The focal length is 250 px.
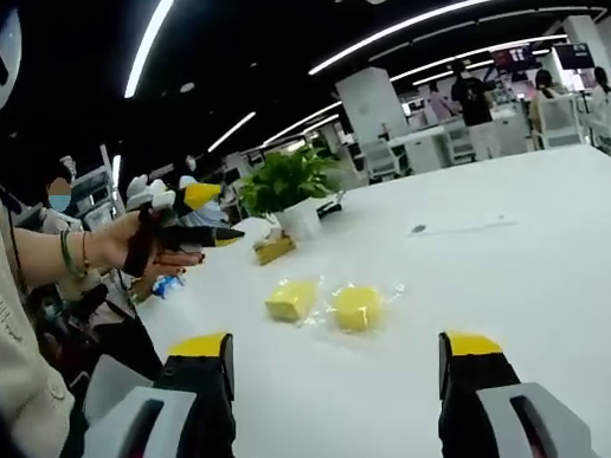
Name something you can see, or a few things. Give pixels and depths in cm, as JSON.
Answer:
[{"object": "white table", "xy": [547, 266], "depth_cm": 24.0}, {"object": "potted plant", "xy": [288, 187], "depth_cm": 79.3}, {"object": "square block", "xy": [290, 300], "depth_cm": 45.7}]

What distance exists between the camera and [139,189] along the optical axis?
321 mm

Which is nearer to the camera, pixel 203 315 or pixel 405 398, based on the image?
pixel 405 398

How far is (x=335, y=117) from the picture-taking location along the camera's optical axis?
5.288m

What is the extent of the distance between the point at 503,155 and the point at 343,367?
9.890ft

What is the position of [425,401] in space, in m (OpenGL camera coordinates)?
(0.120, -0.184, -0.194)

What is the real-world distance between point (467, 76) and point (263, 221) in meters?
2.547

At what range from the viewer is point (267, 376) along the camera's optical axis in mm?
339

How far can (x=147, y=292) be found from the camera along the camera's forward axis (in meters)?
1.173

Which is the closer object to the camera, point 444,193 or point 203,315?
point 203,315

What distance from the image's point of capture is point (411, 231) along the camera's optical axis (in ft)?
1.919

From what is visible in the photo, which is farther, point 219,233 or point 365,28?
point 365,28

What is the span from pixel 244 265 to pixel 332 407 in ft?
2.371

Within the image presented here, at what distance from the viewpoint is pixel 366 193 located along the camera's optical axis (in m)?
1.153

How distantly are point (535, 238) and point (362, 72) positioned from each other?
572.9 centimetres

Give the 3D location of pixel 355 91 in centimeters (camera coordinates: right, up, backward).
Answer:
(105.4, 308.7, -493.0)

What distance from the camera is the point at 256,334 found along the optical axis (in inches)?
18.31

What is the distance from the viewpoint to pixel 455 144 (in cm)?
258.0
